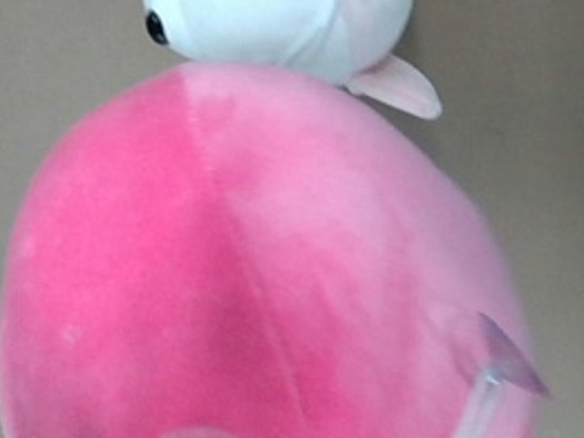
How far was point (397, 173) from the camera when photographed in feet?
0.72

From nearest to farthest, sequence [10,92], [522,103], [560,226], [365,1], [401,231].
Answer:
1. [401,231]
2. [365,1]
3. [10,92]
4. [522,103]
5. [560,226]

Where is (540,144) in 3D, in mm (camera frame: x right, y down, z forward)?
(163, -49, 564)

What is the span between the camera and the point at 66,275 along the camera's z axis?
0.20 metres

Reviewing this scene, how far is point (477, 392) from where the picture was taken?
0.640 feet

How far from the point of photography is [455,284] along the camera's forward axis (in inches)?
8.18

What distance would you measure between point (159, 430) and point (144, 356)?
0.057 ft

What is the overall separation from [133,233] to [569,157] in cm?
43.3

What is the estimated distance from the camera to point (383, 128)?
0.23 metres

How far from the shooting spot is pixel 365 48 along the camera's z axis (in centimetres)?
35.0

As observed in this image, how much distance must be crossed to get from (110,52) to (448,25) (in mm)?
199

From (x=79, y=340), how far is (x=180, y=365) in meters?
0.03

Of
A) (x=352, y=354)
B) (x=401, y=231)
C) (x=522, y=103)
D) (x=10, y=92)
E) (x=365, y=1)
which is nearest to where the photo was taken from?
(x=352, y=354)

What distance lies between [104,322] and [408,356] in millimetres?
68

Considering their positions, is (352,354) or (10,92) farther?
(10,92)

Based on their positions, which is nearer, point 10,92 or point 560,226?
point 10,92

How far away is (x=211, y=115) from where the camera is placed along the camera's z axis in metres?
0.22

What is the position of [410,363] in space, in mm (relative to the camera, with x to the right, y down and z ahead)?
(26, 32, 190)

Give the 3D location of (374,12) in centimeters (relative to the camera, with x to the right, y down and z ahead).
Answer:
(3.3, -8.1, 33.9)

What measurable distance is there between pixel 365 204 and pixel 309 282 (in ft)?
0.09

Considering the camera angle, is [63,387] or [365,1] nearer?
[63,387]

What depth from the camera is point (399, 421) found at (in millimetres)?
184

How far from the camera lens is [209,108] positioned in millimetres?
218
